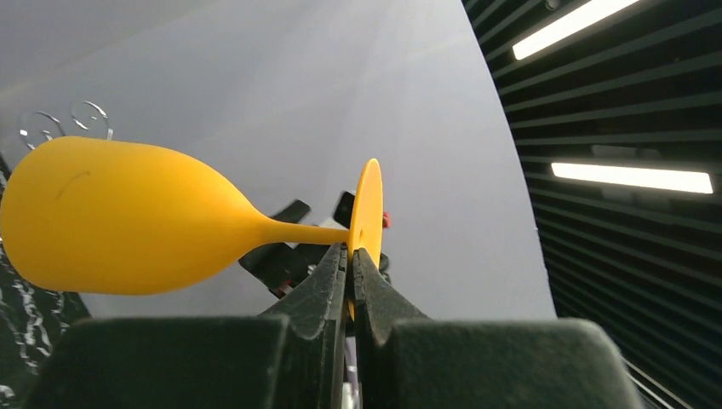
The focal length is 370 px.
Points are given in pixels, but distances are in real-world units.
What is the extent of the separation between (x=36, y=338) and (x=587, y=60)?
2614mm

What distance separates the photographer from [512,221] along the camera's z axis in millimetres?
767

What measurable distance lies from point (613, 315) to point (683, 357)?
549mm

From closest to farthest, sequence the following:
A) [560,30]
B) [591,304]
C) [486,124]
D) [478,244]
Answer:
1. [486,124]
2. [478,244]
3. [560,30]
4. [591,304]

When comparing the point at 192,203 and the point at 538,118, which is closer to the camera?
the point at 192,203

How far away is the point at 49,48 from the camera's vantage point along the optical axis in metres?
0.67

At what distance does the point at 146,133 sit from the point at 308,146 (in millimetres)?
337

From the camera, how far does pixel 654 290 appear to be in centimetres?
230.6

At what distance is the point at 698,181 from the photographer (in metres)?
1.68

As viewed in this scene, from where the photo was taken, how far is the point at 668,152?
1.85 meters

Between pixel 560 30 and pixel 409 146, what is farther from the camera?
pixel 560 30

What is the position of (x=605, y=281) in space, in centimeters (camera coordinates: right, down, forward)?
(191.4, 55.9, 277.1)

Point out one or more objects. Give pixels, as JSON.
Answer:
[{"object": "yellow wine glass", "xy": [120, 216]}]

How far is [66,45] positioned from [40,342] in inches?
21.35

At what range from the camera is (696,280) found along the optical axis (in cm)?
204.3

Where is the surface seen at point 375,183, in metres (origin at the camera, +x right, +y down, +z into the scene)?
(0.010, -0.011, 0.171)

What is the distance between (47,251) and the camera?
12.9 cm

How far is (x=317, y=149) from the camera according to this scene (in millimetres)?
743
